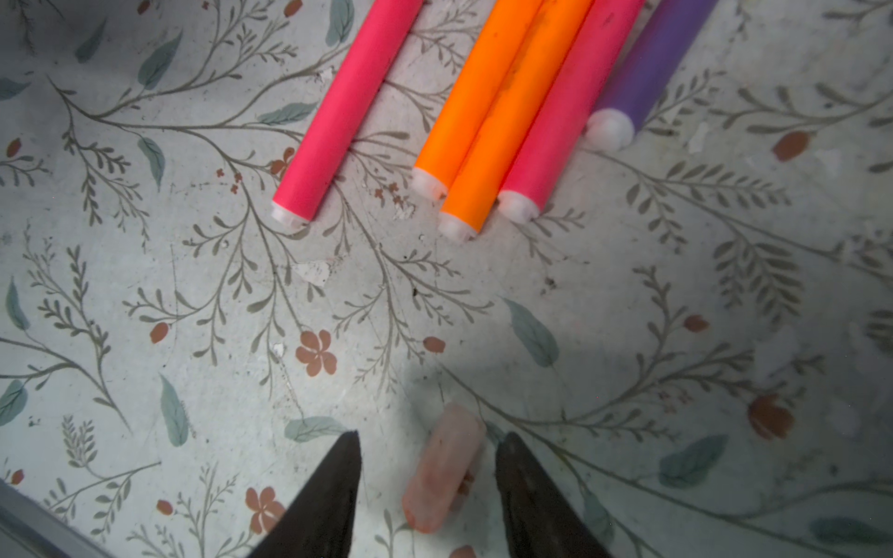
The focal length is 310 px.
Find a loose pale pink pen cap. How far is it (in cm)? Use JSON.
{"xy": [445, 473], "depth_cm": 10.4}
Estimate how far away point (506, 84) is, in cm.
10.4
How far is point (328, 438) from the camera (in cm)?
12.3
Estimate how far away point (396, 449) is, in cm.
11.7
